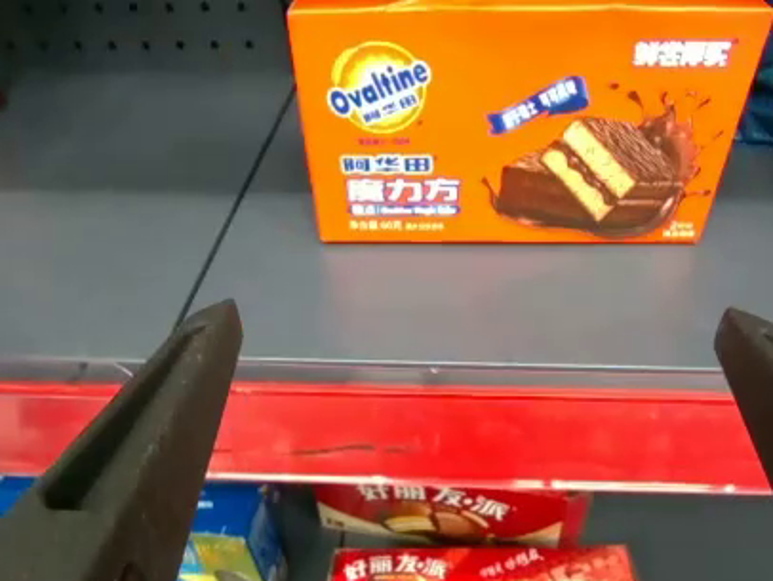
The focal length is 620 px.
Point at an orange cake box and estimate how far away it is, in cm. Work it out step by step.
Position in the image: (520, 120)
Edges: (303, 121), (735, 121)
Size in pixels = 735 − 303 = 432 px
Real size ≈ 18.2 cm
Distance = focal length × real size / size in pixels = 620 × 18.2 / 432 = 26.1 cm
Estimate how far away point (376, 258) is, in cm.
29.6
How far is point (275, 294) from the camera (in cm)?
27.7
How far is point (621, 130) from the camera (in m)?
0.263
